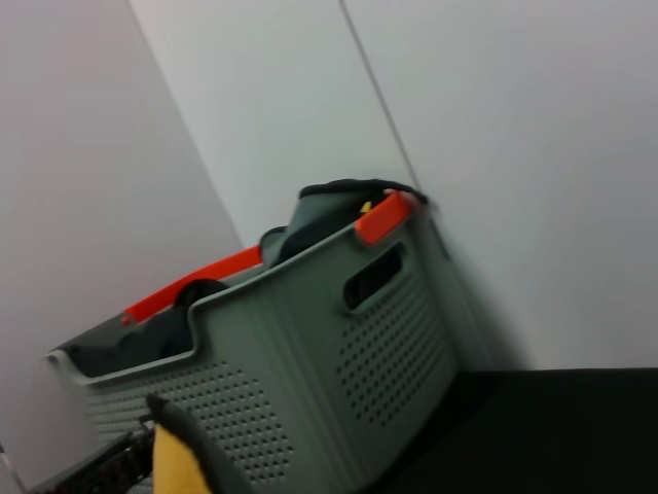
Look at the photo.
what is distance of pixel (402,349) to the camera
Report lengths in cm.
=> 56.3 centimetres.
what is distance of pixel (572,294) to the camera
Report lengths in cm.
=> 54.8 centimetres.
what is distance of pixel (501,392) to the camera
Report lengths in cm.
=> 58.2 centimetres.
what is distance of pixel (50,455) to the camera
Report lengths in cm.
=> 71.9 centimetres.
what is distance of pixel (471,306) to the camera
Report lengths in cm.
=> 63.0 centimetres.
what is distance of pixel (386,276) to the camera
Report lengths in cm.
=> 56.9 centimetres.
